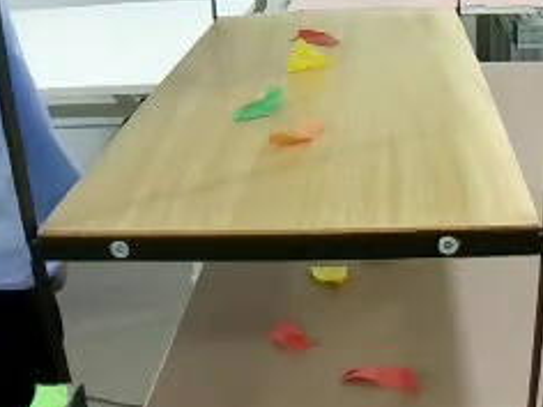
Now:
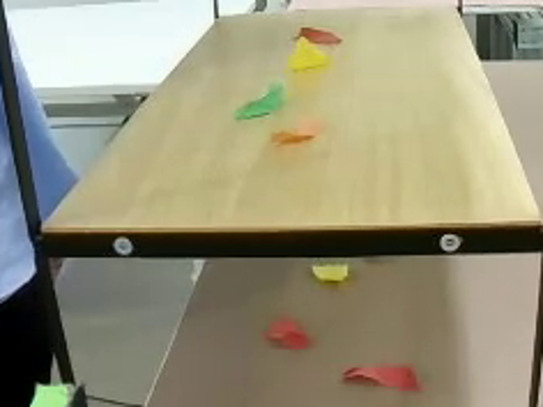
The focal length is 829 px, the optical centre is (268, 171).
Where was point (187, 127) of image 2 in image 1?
[186, 129]
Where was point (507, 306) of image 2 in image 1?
[507, 308]
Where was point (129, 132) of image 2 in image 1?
[128, 133]
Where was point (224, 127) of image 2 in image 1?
[222, 129]
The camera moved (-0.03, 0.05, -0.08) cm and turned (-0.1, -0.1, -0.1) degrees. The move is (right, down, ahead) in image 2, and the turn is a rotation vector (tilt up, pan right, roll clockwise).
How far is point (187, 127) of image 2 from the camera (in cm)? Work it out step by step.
In image 1: (186, 129)
Lens distortion: small
Corrected for the turn = (186, 129) rotated by (0.1, 0.1, 0.1) degrees = (188, 127)
Disparity in x = 188 - 187 = 1 px, too small to triangulate
Depth by eye: about 42.4 cm
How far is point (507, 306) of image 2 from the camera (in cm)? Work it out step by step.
In image 1: (507, 308)
Lens distortion: too large to triangulate
Depth by eye: about 53.3 cm
